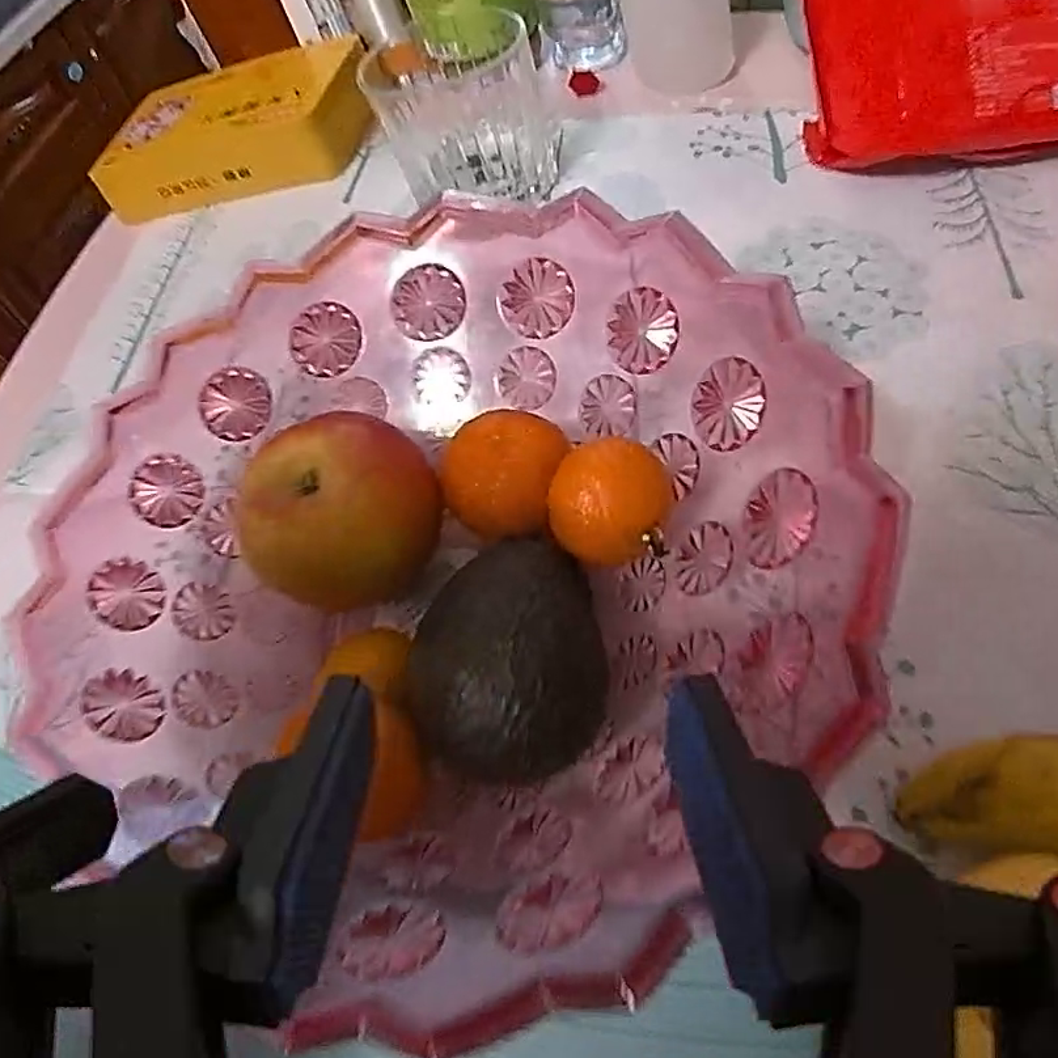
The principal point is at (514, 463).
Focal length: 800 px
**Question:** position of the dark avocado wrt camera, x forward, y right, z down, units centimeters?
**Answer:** [20.2, -0.4, 4.5]

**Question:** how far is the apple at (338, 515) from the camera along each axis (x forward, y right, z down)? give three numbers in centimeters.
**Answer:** [23.9, -5.5, 0.9]

